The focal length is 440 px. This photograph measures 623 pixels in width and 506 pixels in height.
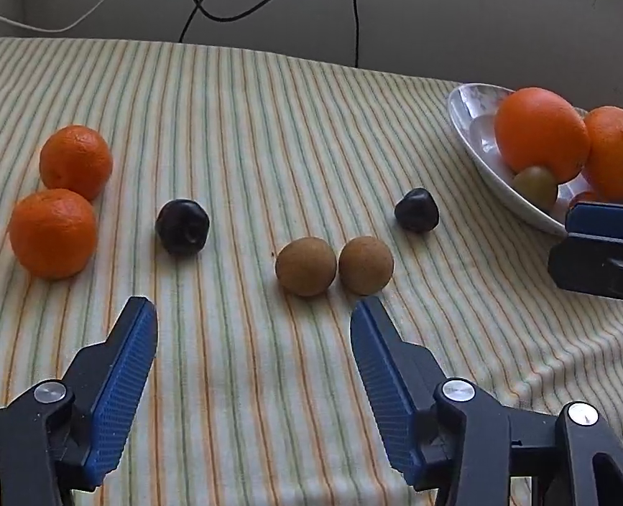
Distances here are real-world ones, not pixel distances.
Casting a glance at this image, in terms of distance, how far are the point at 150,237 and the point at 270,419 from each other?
9.9 centimetres

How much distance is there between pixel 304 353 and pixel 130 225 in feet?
0.33

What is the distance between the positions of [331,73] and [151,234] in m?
0.22

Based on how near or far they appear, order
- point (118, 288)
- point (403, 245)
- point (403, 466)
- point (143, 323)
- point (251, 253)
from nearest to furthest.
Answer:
point (403, 466)
point (143, 323)
point (118, 288)
point (251, 253)
point (403, 245)

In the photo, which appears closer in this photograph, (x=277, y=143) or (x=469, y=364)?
(x=469, y=364)

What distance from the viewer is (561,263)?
0.13 m

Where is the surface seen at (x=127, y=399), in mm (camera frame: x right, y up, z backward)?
(-39, -34, -89)

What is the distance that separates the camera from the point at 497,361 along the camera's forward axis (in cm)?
19.2

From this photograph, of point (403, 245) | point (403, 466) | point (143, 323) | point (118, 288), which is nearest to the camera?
point (403, 466)

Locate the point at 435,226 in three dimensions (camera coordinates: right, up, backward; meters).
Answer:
(0.068, 0.013, -0.237)

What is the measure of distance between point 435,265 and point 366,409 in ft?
0.31

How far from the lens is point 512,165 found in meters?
0.29

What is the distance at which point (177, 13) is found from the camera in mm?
412

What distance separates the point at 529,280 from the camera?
9.44 inches

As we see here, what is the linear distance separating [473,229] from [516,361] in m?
0.09

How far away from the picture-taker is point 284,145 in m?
0.26

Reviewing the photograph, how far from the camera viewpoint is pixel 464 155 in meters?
0.31

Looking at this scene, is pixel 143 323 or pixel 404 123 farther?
pixel 404 123

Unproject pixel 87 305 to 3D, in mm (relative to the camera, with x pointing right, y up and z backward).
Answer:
(-89, -24, -162)

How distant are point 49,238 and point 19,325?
38 mm

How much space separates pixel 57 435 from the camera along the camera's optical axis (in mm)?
67

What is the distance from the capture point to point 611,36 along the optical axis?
20.90 inches
